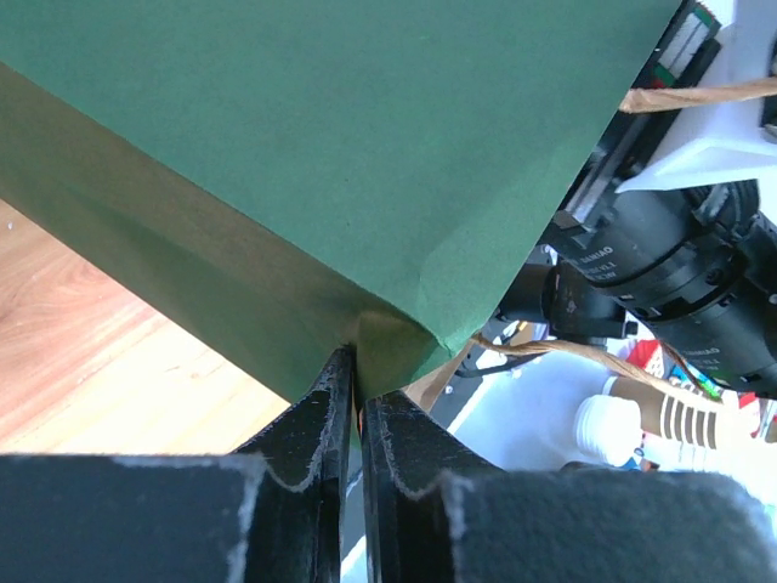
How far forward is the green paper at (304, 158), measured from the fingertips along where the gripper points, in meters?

0.011

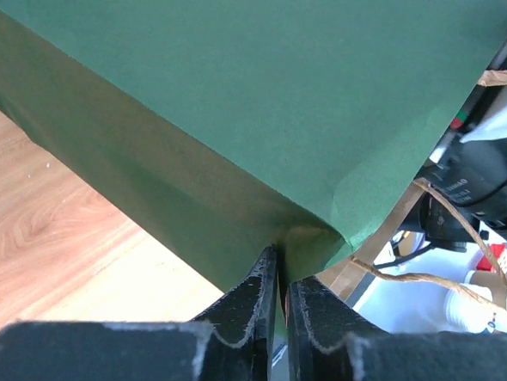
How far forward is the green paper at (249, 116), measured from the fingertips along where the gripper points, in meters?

0.013

